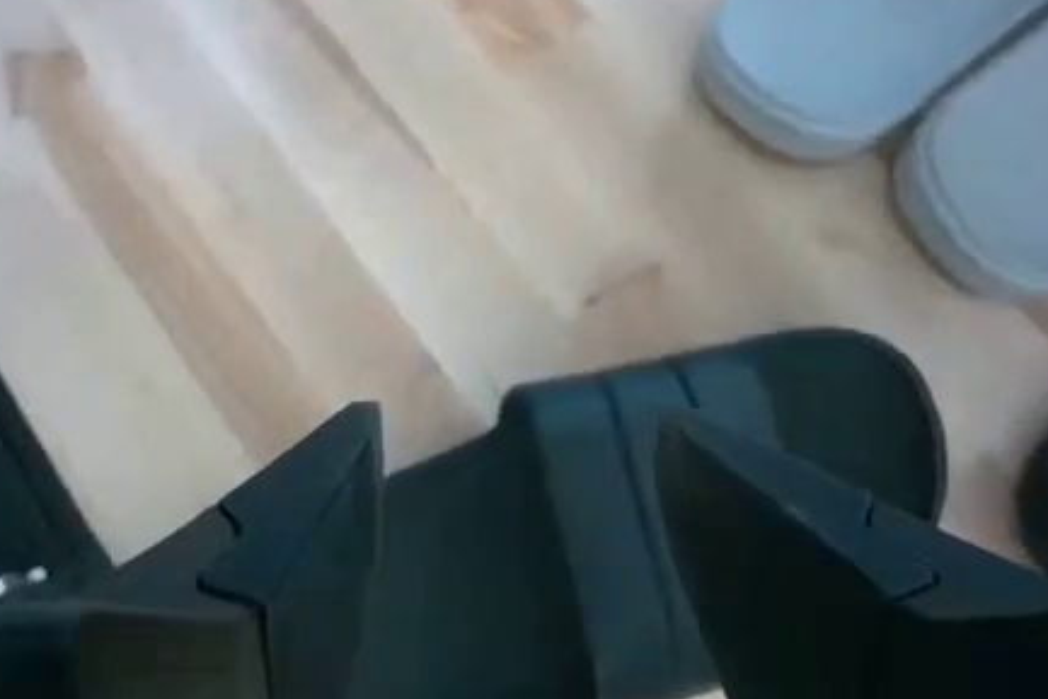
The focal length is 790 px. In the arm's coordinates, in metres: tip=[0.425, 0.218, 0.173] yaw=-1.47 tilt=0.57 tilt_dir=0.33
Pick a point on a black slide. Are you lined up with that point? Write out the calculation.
Black slide: at (710, 484)
Where the gripper would land: (563, 452)
Gap right in the image ≈ 0.021 m
Gap up in the image ≈ -0.005 m
Image right, in the arm's axes = (cos(yaw), sin(yaw)) = (cos(-1.47), sin(-1.47)) = (0.101, -0.995)
Image up, in the arm's axes = (-sin(yaw), cos(yaw)) = (0.995, 0.101)
Move = gap right × image right + gap up × image up = 0.021 × (0.101, -0.995) + (-0.005) × (0.995, 0.101) = (-0.003, -0.021) m
Target = tip + move = (0.425, 0.218) + (-0.003, -0.021) = (0.422, 0.197) m
Distance to move = √((-0.003)² + (-0.021)²) = 0.021 m
Lined up (within 0.02 m)? 0.021 ≥ 0.02, so no
